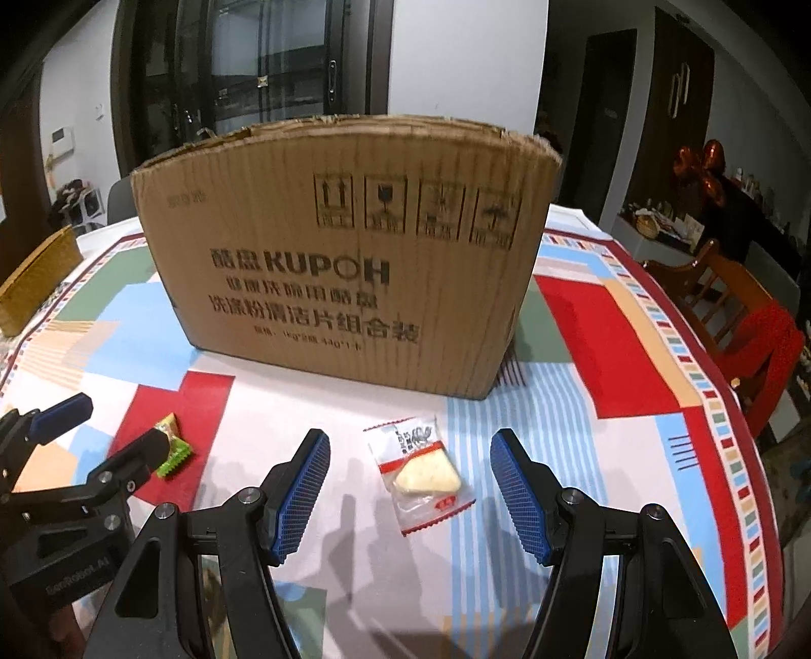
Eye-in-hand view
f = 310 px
the cheese packet located at (426, 488) width, estimated: 3.7 cm
